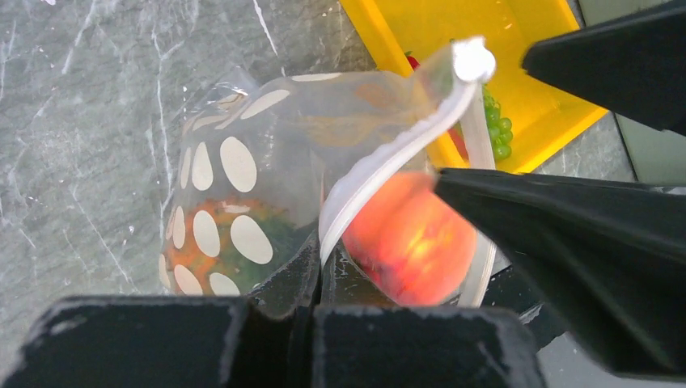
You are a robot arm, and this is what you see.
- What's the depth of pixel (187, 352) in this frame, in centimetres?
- Somewhere near 3.1 cm.
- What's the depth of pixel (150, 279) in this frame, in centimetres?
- Somewhere near 32.2 cm.
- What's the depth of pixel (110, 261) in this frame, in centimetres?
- Somewhere near 31.6 cm.
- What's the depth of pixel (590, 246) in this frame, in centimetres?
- Somewhere near 9.3 cm.
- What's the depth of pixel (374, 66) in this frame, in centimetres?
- Somewhere near 40.3 cm.
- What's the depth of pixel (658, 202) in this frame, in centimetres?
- Somewhere near 7.4 cm.
